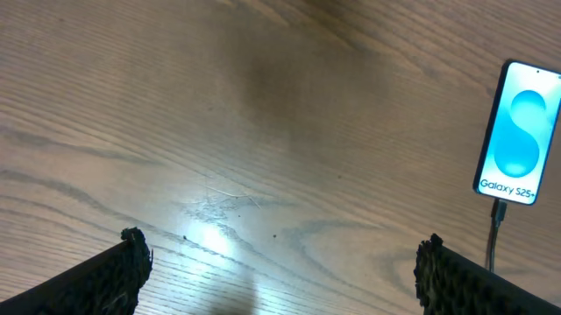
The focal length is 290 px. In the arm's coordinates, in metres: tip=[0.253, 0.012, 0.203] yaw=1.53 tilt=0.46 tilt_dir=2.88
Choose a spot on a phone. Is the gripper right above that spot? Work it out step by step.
Phone: at (522, 119)
Spot straight below the gripper: (259, 186)
Gap right in the image ~ 0.304 m
Gap up in the image ~ 0.079 m
Image right, in the arm's axes = (cos(yaw), sin(yaw)) = (cos(1.53), sin(1.53)) = (0.041, 0.999)
Image up, in the arm's axes = (-sin(yaw), cos(yaw)) = (-0.999, 0.041)
Move = gap right * image right + gap up * image up = 0.304 * (0.041, 0.999) + 0.079 * (-0.999, 0.041) = (-0.066, 0.307) m
New position = tip + move = (0.253, 0.012) + (-0.066, 0.307) = (0.187, 0.319) m
Distance to move = sqrt((-0.066)**2 + 0.307**2) = 0.314 m
Lined up (within 0.02 m)? 0.314 >= 0.02, so no
